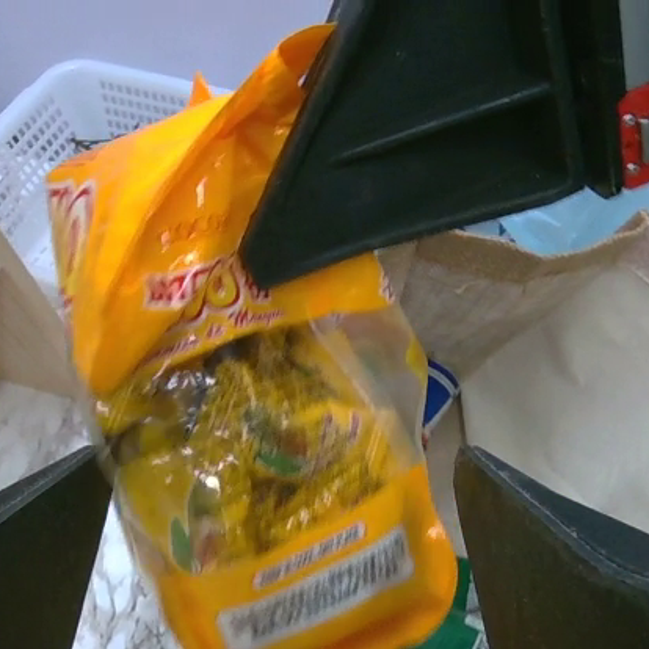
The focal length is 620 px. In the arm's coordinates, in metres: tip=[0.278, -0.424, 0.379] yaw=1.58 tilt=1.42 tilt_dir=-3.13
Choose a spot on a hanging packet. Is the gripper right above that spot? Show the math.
Hanging packet: pixel (271, 518)
Going straight down, the gripper lands at: (283, 474)
Offset right in the picture ~ -0.003 m
Offset up in the picture ~ -0.009 m
Picture right, in the arm's axes = (cos(yaw), sin(yaw)) = (cos(1.58), sin(1.58)) = (-0.009, 1.000)
Picture up, in the arm's axes = (-sin(yaw), cos(yaw)) = (-1.000, -0.009)
Move = offset right * picture right + offset up * picture up = -0.003 * (-0.009, 1.000) + (-0.009) * (-1.000, -0.009) = (0.009, -0.003) m
New position = tip + move = (0.278, -0.424) + (0.009, -0.003) = (0.287, -0.427) m
Length of the move = sqrt(0.009**2 + (-0.003)**2) = 0.009 m
Lined up (within 0.02 m)? 0.009 < 0.02, so yes
